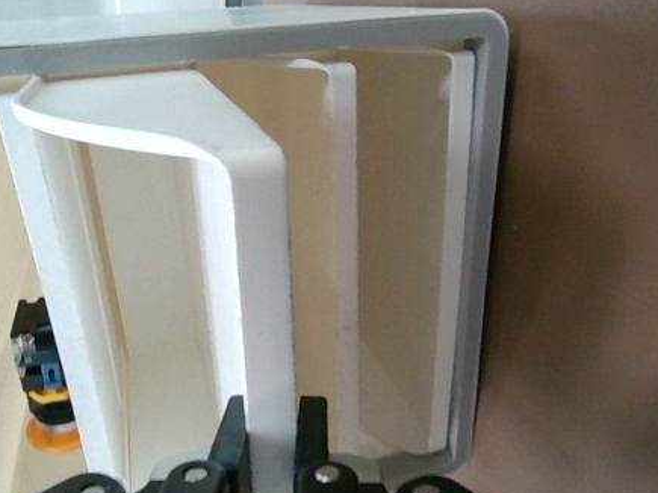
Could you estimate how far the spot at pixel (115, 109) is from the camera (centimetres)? 15.8 centimetres.
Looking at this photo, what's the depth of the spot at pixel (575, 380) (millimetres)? 279 millimetres.
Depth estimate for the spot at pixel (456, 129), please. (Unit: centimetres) 29.5 centimetres.
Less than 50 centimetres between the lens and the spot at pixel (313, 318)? Yes.
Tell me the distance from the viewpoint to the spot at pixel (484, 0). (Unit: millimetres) 303 millimetres.
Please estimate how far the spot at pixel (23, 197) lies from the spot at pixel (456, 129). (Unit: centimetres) 20.2 centimetres.
